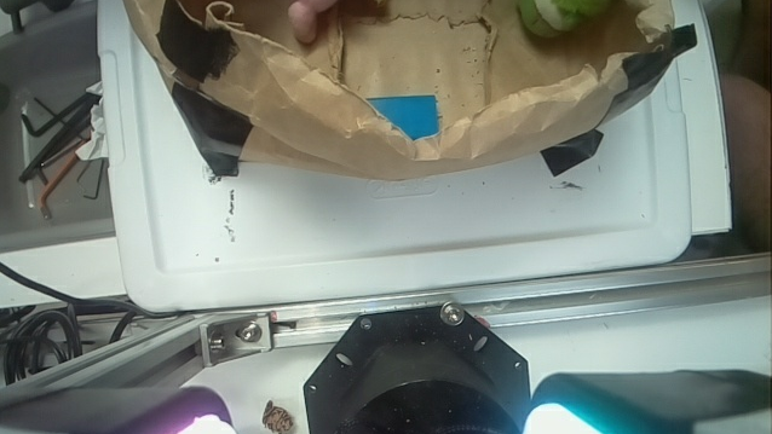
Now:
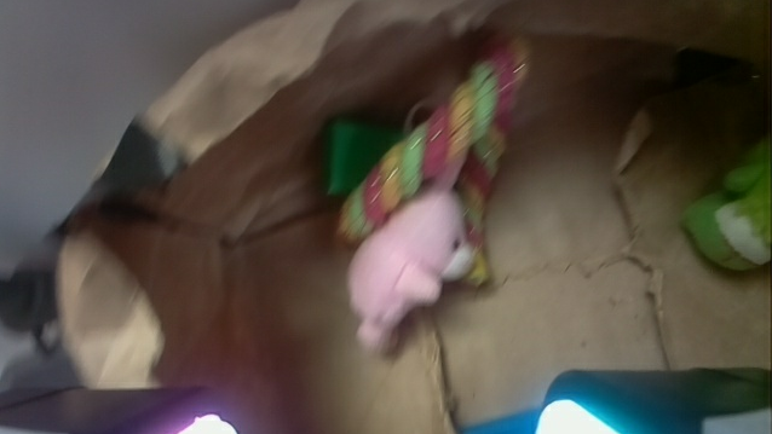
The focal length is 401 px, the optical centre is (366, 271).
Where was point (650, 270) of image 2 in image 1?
[490, 28]
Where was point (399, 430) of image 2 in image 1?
[301, 99]
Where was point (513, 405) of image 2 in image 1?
[383, 98]
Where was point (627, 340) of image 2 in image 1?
[465, 72]
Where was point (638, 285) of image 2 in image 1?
[481, 40]
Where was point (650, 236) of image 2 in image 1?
[496, 10]
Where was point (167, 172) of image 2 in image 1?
out of view
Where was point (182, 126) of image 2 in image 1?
out of view
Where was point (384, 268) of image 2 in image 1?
out of view
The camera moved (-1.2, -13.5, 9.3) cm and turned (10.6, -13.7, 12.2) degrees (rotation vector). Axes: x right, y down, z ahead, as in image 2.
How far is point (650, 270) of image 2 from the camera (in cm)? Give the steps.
In image 1: (490, 28)
Lens distortion: too large to triangulate
Depth by eye: about 17.4 cm
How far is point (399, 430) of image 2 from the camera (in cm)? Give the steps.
In image 1: (301, 99)
Lens distortion: small
Without the rotation = (301, 99) rotated by (-10.6, 13.7, -12.2) degrees = (373, 189)
Shift in y = 189 - 430 = -241 px
Pixels from centre = 189 - 271 = -82 px
Depth = (focal length * move down - pixels from centre * move ahead) / shift = (401 * (-13.5) - (-82) * 9.3) / (-241) = (-5413.5 - (-762.6)) / (-241) = -4650.9 / (-241) = 19.3 cm
